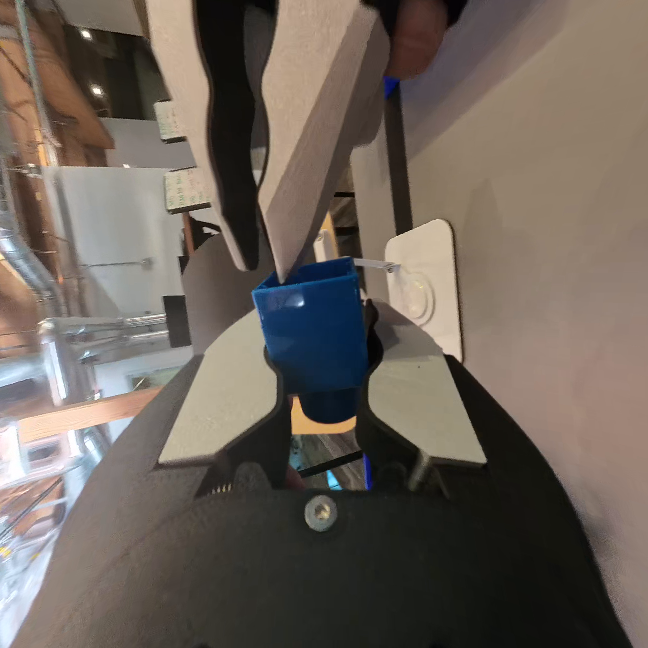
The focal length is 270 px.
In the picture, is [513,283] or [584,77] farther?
[513,283]

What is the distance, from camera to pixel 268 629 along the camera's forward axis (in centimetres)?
3.7

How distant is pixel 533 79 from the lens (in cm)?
25.8

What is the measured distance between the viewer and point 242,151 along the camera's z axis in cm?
8.4

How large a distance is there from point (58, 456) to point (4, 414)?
0.549 metres

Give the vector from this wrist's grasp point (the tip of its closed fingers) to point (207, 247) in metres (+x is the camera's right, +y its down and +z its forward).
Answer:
(-0.208, -0.127, 0.343)

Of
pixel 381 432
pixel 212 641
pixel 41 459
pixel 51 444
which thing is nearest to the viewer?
pixel 212 641

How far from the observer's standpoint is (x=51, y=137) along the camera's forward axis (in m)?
3.457

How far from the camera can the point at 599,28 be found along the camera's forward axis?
0.695ft

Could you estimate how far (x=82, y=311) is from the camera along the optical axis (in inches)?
143.09

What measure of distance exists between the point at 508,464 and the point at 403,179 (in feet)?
1.593

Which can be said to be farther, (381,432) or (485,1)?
(485,1)

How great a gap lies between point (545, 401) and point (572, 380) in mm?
39

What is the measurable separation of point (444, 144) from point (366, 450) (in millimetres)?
425

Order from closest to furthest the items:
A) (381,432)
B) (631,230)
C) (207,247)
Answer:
(381,432)
(631,230)
(207,247)

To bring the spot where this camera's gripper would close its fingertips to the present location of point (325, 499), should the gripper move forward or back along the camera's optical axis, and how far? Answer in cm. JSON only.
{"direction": "back", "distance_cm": 9.2}

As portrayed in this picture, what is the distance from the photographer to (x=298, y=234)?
0.079 meters

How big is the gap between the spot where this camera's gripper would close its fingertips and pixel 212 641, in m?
0.120

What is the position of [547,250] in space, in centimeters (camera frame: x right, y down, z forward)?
(22.1, -7.3, 26.9)

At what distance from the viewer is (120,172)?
3.884 meters

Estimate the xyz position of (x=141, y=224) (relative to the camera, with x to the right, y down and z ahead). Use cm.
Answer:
(-267.0, -145.9, 397.8)

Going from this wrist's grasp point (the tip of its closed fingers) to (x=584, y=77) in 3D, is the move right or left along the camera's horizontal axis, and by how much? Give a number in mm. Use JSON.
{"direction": "right", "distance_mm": 214}

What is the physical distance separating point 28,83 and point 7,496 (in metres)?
4.768

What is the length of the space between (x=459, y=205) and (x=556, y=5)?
172 millimetres

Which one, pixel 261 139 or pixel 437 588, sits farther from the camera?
pixel 261 139

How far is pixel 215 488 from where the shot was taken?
6.2cm

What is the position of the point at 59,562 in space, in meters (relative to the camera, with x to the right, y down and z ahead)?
(-0.045, 0.040, 0.046)
